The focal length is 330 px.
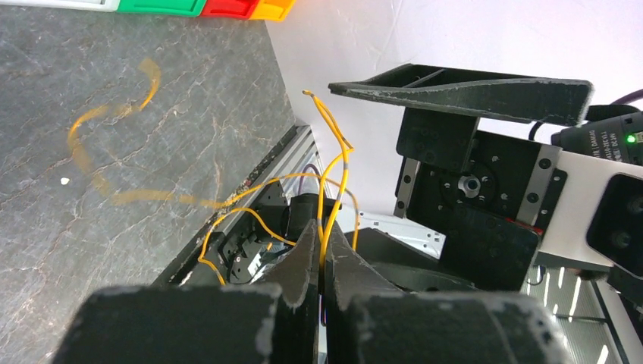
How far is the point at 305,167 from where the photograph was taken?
770mm

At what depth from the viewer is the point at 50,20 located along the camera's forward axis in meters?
0.296

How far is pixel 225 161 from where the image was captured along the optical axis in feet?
1.684

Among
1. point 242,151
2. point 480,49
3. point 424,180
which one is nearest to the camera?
point 424,180

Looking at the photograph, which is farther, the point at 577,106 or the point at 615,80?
the point at 615,80

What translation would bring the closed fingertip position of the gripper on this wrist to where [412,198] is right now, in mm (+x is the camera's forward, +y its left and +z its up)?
(87, -65, 8)

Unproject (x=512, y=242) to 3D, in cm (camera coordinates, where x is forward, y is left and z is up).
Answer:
(18.4, -10.5, -3.4)

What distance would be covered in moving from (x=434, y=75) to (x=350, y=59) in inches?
20.33

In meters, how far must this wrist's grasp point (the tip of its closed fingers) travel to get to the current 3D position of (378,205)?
0.736

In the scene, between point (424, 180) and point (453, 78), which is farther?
point (424, 180)

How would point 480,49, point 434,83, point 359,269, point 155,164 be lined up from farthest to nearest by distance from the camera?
point 480,49 > point 155,164 > point 434,83 > point 359,269

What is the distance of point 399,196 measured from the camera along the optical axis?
24.2cm

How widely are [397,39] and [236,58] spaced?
30.6 centimetres

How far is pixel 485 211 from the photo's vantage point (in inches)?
7.70

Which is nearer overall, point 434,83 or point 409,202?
point 434,83

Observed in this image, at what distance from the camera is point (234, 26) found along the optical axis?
54.3cm

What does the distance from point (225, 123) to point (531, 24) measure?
53.8cm

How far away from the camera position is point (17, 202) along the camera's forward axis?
269 millimetres

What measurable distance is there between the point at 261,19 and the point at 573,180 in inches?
21.44

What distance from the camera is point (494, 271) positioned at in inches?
7.53

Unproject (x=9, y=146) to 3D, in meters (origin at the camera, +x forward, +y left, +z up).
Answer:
(0.266, 0.260, 0.029)

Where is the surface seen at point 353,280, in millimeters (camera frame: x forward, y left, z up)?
(78, -6, -24)

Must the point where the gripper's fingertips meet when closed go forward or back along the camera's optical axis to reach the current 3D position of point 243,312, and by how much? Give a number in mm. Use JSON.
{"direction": "back", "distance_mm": 117}

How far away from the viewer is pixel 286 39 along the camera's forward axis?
2.181ft

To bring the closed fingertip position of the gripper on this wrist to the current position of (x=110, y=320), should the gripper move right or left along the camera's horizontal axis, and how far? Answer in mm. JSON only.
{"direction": "left", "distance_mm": 19}

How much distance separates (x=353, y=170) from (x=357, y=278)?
75.4cm

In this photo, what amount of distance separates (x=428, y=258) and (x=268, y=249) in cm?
43.2
